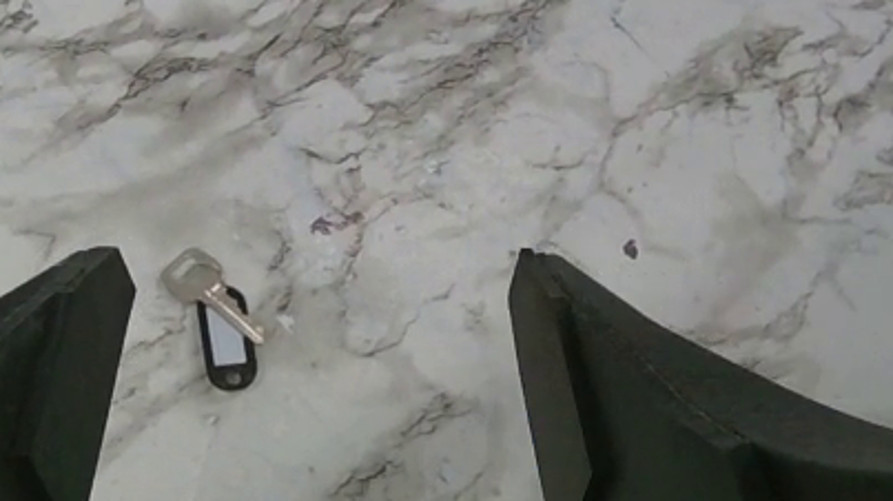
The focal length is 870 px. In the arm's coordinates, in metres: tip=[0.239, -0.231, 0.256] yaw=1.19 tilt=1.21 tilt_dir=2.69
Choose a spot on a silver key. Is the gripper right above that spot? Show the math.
Silver key: pixel (196, 273)
Going straight down, the gripper lands at: (242, 382)
Error right in the image: about -0.021 m
Error up in the image: about 0.048 m
Image right, in the arm's axes = (cos(yaw), sin(yaw)) = (cos(1.19), sin(1.19)) = (0.372, 0.928)
Image up, in the arm's axes = (-sin(yaw), cos(yaw)) = (-0.928, 0.372)
Move = error right * image right + error up * image up = -0.021 * (0.372, 0.928) + 0.048 * (-0.928, 0.372) = (-0.052, -0.002) m
Goal = tip + move = (0.239, -0.231) + (-0.052, -0.002) = (0.187, -0.233) m
Length of the move = sqrt((-0.052)^2 + (-0.002)^2) = 0.052 m
Lined up (within 0.02 m)? 0.052 >= 0.02, so no
